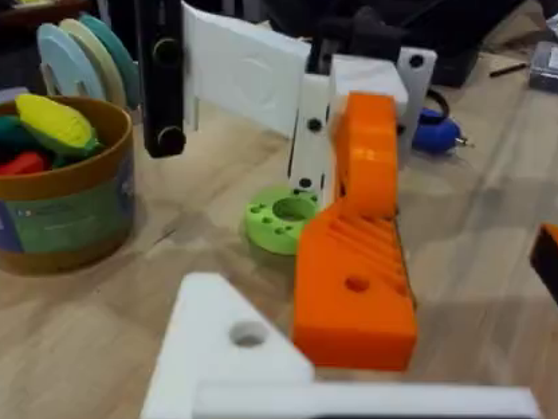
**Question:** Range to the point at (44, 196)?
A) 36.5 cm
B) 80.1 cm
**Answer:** A

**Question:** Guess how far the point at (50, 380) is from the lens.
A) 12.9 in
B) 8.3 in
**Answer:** A

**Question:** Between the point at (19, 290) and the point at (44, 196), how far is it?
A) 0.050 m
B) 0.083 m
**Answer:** B

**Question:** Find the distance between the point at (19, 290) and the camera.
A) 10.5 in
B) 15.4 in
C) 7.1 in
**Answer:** B

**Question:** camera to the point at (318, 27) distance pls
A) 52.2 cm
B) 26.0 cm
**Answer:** B

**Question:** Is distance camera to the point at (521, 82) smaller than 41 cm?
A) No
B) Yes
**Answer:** A

